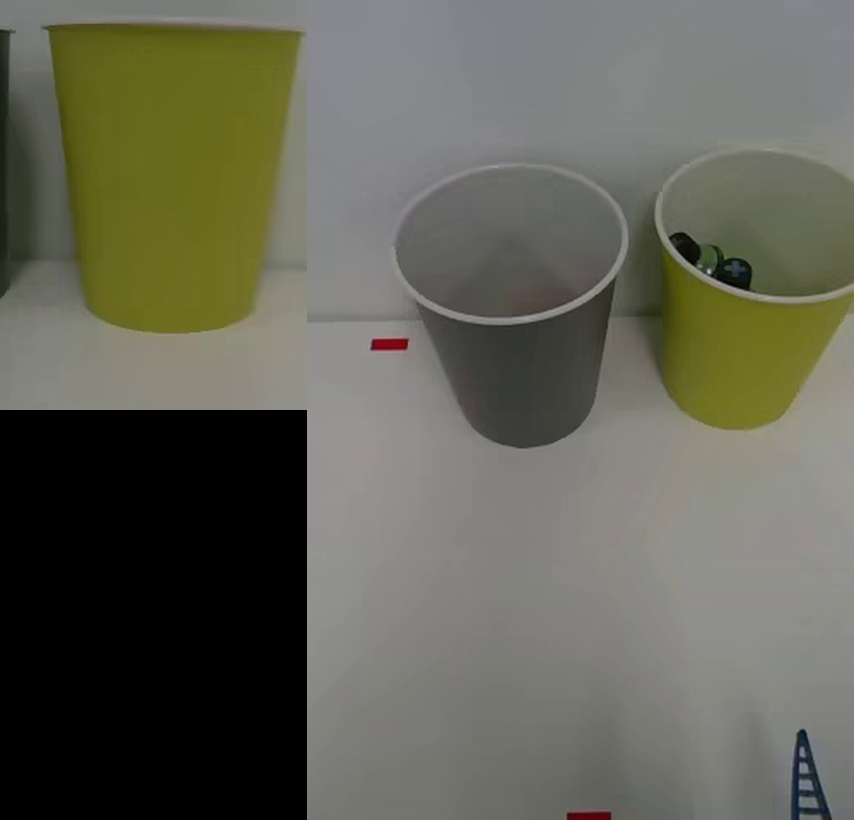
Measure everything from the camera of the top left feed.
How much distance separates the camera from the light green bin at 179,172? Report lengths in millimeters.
429
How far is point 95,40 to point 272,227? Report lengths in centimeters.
29.1
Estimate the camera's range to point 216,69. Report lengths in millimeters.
405
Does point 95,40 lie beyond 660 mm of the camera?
no
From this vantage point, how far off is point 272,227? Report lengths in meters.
0.616
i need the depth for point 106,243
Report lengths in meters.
0.465
